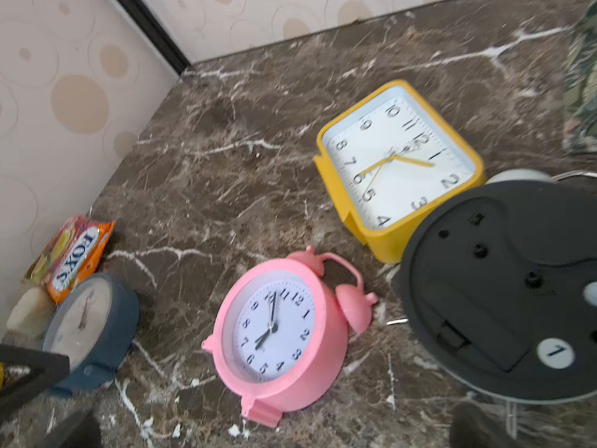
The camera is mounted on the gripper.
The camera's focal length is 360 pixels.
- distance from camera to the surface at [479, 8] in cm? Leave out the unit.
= 41
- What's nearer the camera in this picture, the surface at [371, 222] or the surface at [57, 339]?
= surface at [371, 222]
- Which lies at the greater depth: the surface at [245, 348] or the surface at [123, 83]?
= surface at [123, 83]
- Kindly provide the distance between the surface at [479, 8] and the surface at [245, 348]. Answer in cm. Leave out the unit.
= 41
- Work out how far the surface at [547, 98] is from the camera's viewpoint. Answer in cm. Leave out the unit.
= 31
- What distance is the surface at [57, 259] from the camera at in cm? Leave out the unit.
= 54
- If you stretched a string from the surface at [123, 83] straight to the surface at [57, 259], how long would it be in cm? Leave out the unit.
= 37
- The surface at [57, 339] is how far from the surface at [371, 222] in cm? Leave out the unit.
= 40
